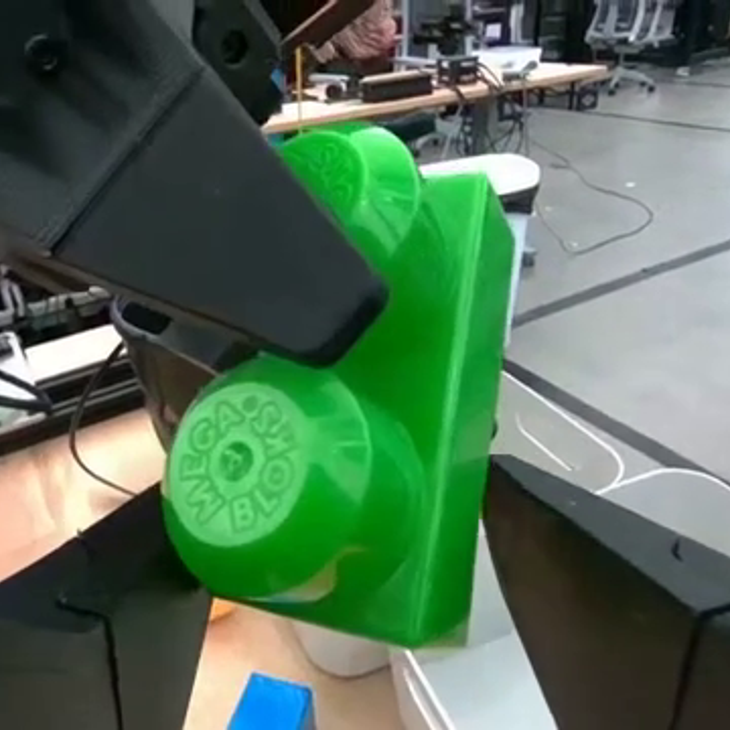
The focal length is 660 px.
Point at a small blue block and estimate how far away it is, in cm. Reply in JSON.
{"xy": [286, 696], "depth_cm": 30.7}
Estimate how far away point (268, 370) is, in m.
0.077
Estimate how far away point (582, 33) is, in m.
5.668
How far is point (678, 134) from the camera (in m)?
4.547
